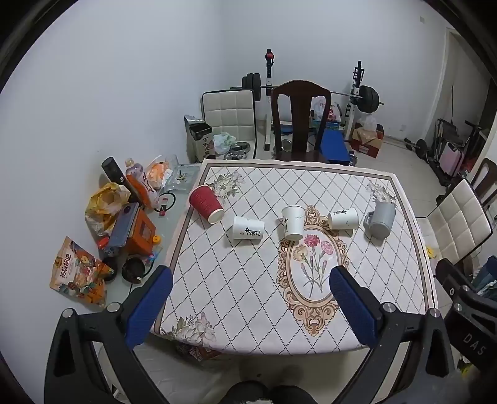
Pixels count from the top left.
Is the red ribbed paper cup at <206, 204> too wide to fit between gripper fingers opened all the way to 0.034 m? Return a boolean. True
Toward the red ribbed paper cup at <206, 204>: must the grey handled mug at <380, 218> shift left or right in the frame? Left
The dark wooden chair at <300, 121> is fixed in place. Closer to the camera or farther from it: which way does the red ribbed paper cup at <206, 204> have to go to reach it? Farther
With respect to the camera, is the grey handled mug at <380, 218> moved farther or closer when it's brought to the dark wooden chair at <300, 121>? Farther
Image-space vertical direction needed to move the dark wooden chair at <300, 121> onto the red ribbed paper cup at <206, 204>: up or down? Down
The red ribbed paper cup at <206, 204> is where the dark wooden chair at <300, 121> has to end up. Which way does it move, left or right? Left
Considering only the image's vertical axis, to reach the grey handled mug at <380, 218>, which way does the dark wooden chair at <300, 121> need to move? Down
